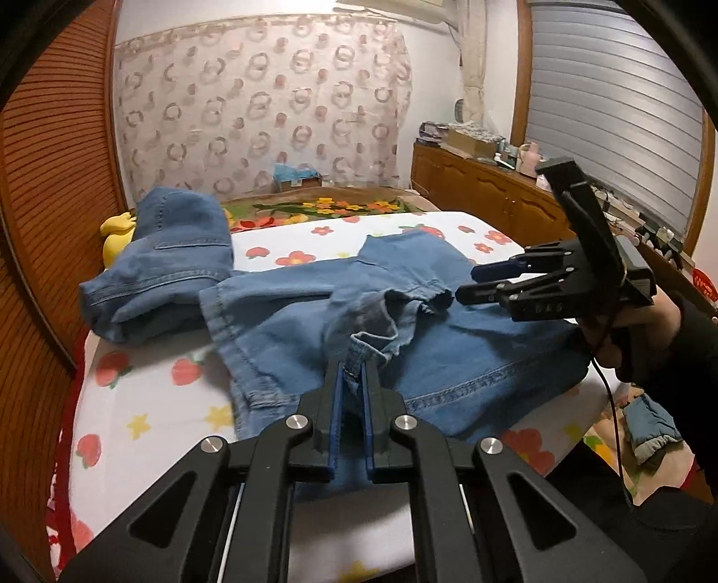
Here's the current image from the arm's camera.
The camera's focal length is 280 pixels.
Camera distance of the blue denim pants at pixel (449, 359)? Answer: Along the camera's viewing axis, the blue denim pants at pixel (449, 359) is 7 in out.
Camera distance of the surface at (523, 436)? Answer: Along the camera's viewing axis, the surface at (523, 436) is 7 in out.
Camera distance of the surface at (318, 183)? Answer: Along the camera's viewing axis, the surface at (318, 183) is 70 in out.
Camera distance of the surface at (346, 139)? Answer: Along the camera's viewing axis, the surface at (346, 139) is 73 in out.
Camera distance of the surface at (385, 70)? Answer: Along the camera's viewing axis, the surface at (385, 70) is 61 in out.
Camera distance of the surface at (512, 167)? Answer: Along the camera's viewing axis, the surface at (512, 167) is 58 in out.
